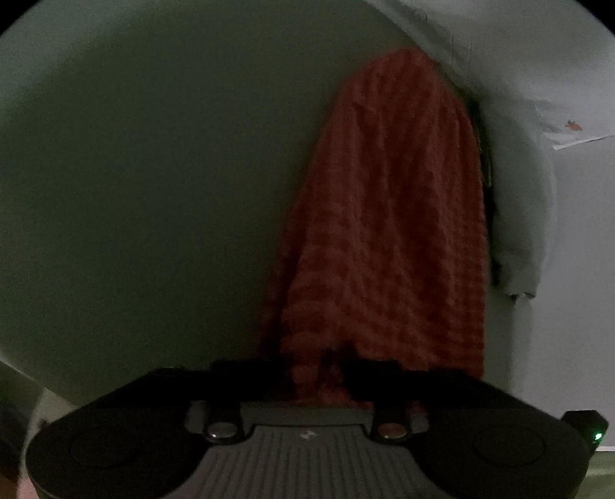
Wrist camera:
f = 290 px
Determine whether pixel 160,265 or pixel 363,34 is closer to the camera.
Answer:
Pixel 160,265
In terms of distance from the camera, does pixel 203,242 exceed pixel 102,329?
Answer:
Yes
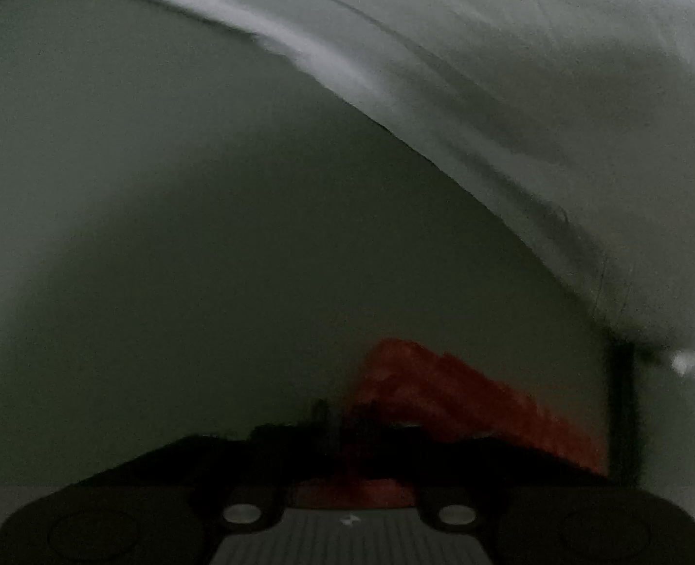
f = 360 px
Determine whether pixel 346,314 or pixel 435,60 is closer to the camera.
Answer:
Pixel 346,314
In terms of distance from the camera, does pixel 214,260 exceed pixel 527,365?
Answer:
No
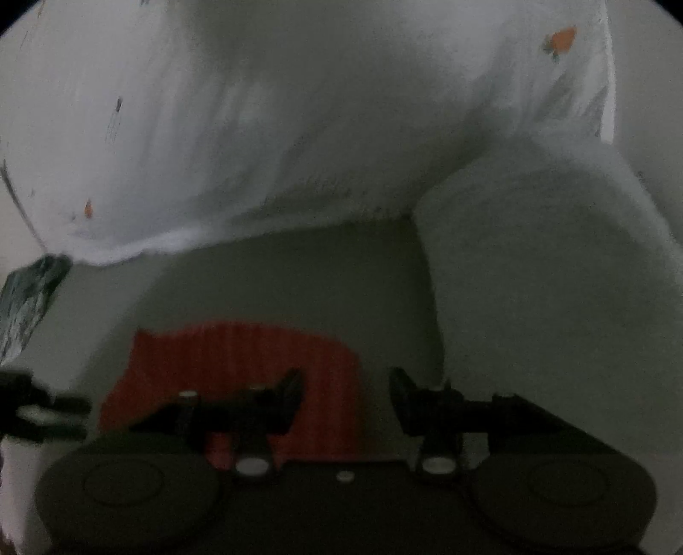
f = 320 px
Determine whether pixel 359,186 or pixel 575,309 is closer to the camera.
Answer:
Pixel 575,309
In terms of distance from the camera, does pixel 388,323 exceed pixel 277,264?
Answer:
No
